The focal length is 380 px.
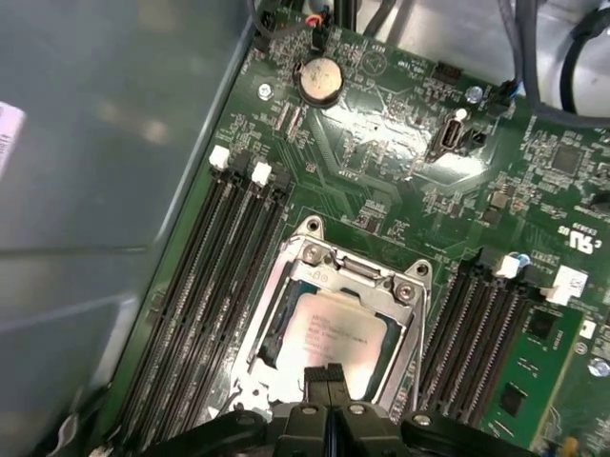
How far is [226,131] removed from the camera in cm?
18.6

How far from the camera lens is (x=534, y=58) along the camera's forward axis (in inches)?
5.69

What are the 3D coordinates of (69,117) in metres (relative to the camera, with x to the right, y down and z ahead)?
(-0.060, -0.030, 0.096)

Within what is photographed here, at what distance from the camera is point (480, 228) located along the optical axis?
0.179 m

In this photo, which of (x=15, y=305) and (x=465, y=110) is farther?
(x=465, y=110)

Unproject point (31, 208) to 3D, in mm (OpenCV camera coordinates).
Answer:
(-70, -6, 96)

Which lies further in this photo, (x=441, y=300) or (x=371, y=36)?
(x=371, y=36)

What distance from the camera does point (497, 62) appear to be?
7.67 inches

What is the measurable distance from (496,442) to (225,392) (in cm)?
12.4

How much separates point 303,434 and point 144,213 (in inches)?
4.26

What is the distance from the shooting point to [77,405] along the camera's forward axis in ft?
0.565

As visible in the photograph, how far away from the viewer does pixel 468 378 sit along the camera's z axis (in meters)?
0.173

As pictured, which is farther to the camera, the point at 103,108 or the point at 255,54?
the point at 255,54

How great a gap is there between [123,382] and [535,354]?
18.8 cm

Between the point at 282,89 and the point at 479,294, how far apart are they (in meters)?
0.136

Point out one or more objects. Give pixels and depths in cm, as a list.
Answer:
- cpu cover (357, 276): 17.4 cm
- circuit board (381, 152): 18.2 cm

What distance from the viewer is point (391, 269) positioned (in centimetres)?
17.6

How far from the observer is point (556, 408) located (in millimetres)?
174
